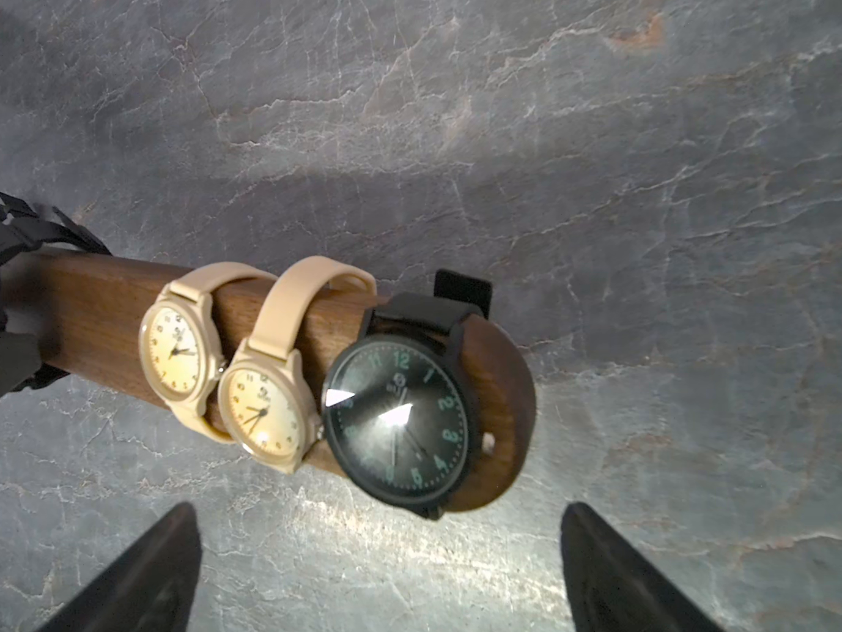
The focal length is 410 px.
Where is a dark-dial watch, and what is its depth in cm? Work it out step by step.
Pixel: (400, 411)
Opposite edges: (323, 405), (477, 405)
Apparent size = 477 - 323 = 154 px
True size: about 3.9 cm
Distance from the camera = focal length * true size / apparent size = 410 * 3.9 / 154 = 10.4 cm
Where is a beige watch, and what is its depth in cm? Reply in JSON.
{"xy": [180, 347], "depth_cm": 13.1}
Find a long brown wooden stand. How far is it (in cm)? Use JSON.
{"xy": [77, 299], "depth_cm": 16.6}
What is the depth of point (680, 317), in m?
0.15
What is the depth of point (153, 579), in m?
0.08
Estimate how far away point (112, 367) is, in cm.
16.0
